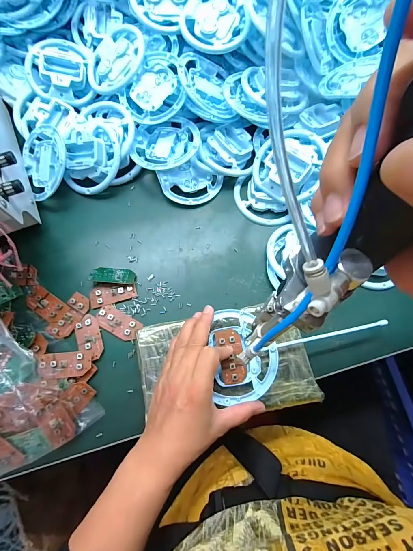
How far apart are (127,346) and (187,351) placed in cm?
10.1

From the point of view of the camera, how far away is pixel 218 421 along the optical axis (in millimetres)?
295

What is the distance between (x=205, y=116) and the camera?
1.392ft

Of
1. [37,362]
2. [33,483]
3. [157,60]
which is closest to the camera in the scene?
[37,362]

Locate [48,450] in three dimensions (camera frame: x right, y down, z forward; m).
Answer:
(-0.178, 0.197, 0.325)

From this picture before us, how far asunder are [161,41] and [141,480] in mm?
576

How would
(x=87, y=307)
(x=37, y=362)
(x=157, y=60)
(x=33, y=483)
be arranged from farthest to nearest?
(x=33, y=483) → (x=157, y=60) → (x=87, y=307) → (x=37, y=362)

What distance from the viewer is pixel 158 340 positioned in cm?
35.7

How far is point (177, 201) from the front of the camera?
0.432m

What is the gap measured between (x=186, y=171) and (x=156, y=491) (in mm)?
402

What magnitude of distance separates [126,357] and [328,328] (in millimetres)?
271

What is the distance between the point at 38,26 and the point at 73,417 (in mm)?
579

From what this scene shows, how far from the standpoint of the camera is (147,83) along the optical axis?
1.395ft

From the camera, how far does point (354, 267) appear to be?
12.3 centimetres

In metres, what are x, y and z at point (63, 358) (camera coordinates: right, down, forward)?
(-0.173, 0.101, 0.352)

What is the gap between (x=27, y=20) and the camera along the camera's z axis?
446mm

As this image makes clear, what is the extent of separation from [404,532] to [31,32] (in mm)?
725

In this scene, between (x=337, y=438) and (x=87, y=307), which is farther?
(x=337, y=438)

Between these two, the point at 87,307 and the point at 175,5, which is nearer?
the point at 87,307

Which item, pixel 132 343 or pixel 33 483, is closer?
pixel 132 343

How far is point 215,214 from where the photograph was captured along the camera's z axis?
436 millimetres

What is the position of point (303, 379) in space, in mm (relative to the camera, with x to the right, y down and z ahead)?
(116, 124, 347)

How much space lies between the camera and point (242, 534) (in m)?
0.215
